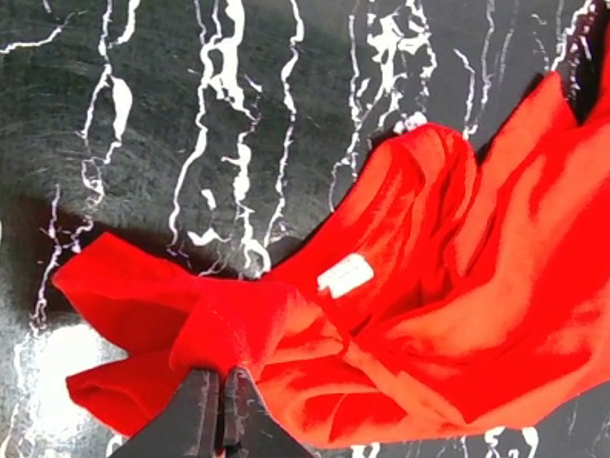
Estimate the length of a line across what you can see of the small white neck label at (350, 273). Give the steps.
Physical size ≈ 2.8 cm
Edges: (326, 289), (367, 262)
Size in the image = sqrt((367 - 326)^2 + (289 - 262)^2) = 49 px
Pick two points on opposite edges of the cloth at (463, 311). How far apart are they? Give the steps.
Physical size ≈ 20.7 cm
Edges: (379, 145), (522, 427)
Size in the image = sqrt((522 - 379)^2 + (427 - 145)^2) = 316 px
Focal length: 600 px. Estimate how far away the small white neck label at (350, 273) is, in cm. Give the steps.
Depth = focal length * physical size / size in the image = 600 * 2.8 / 49 = 34.3 cm
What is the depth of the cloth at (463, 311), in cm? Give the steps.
Depth = focal length * physical size / size in the image = 600 * 20.7 / 316 = 39.3 cm
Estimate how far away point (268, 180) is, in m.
0.327
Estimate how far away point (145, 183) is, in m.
0.297
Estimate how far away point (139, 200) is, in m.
0.298
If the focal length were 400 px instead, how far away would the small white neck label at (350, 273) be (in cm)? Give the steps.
Depth = focal length * physical size / size in the image = 400 * 2.8 / 49 = 22.9 cm
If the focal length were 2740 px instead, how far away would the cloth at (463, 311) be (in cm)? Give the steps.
Depth = focal length * physical size / size in the image = 2740 * 20.7 / 316 = 179.5 cm
